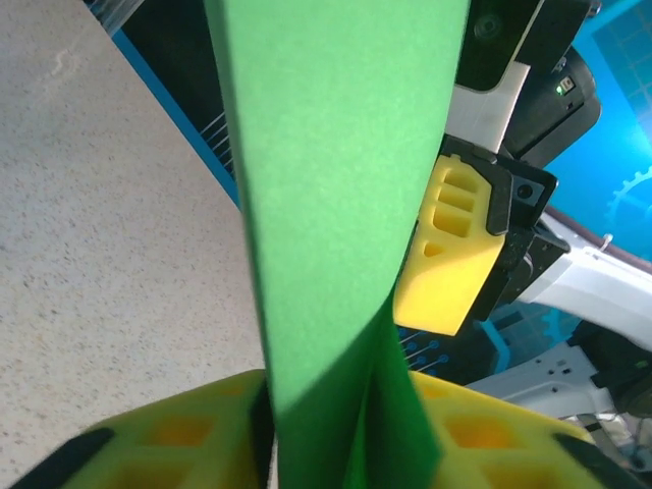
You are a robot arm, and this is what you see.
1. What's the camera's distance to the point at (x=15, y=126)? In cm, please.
Approximately 40.6 cm.
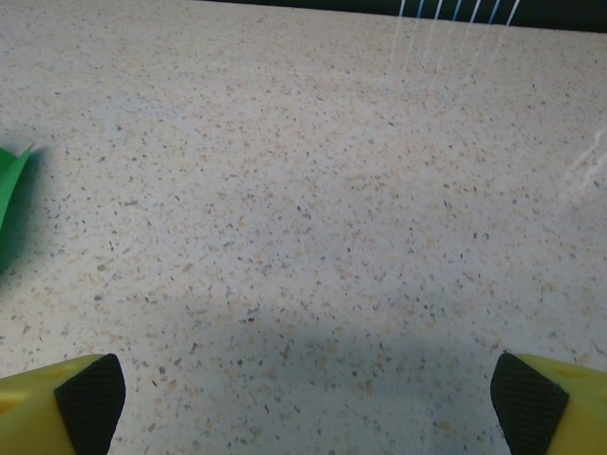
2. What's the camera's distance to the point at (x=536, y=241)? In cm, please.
Approximately 21.2 cm.
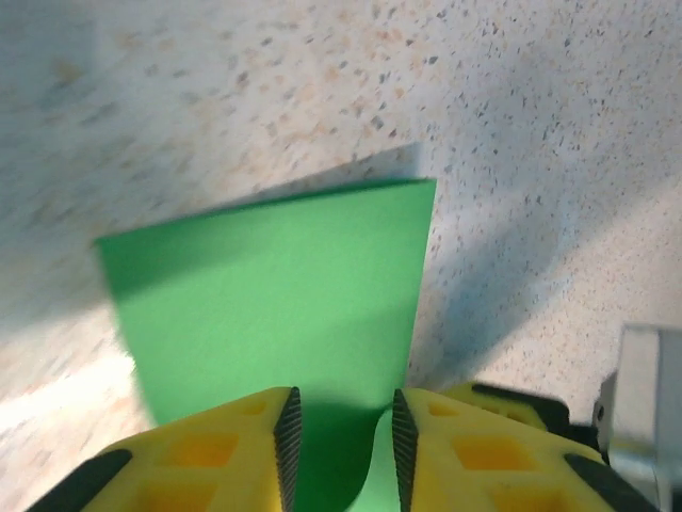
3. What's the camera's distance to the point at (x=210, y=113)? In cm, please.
Approximately 9.8 cm.
